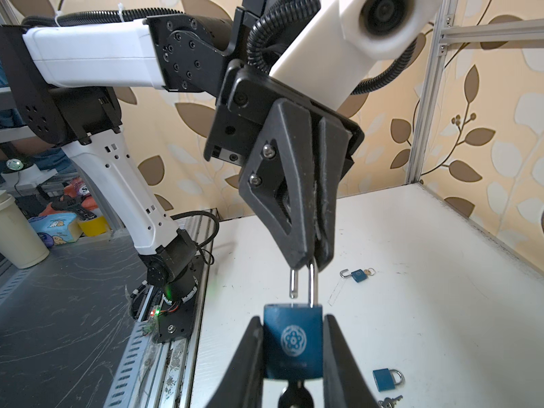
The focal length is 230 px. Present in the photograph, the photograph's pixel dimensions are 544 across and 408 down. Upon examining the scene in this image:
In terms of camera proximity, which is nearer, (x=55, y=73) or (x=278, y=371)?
(x=278, y=371)

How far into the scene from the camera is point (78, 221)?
0.758m

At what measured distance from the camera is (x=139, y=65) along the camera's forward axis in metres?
0.231

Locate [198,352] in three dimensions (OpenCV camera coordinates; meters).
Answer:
(-0.129, 0.249, 0.432)

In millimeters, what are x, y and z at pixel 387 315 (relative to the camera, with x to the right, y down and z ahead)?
(221, 198, 420)

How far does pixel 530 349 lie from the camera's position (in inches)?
13.22

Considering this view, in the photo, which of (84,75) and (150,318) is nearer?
(84,75)

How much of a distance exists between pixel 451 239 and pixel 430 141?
1.111 feet

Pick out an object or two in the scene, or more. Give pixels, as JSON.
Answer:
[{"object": "blue padlock", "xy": [292, 341]}]

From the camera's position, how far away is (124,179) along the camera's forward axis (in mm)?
374

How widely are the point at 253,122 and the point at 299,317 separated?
10.2cm

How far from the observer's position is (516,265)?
1.492 ft

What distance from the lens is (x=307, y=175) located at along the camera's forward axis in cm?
11.0

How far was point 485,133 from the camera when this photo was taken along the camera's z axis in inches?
20.91

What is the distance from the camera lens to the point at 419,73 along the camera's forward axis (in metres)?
0.654

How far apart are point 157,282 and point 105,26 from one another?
38.6 cm

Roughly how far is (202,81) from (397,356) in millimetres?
460

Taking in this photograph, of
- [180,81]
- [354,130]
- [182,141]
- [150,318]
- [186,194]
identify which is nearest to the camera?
[354,130]
